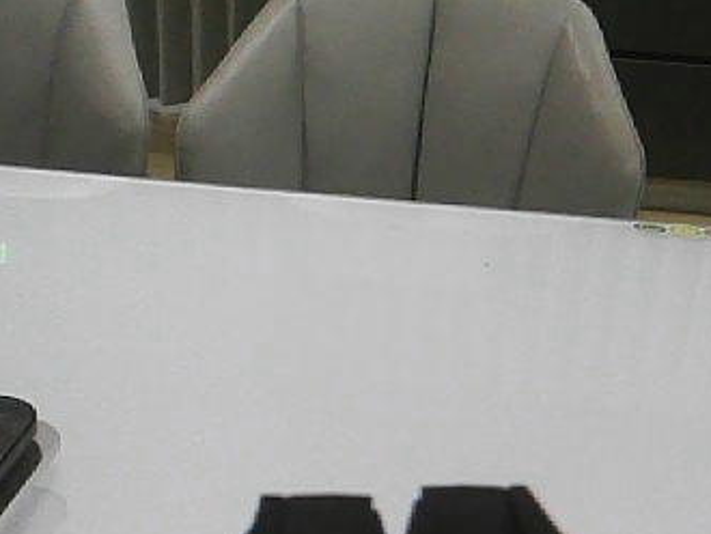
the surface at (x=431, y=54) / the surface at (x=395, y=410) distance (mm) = 681
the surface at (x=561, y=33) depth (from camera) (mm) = 1094
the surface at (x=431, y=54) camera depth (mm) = 1153
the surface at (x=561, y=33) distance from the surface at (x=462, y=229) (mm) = 373
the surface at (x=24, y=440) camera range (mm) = 436
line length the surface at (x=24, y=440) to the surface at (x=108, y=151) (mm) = 685
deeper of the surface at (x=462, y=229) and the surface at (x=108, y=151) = surface at (x=108, y=151)
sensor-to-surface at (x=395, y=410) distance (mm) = 546
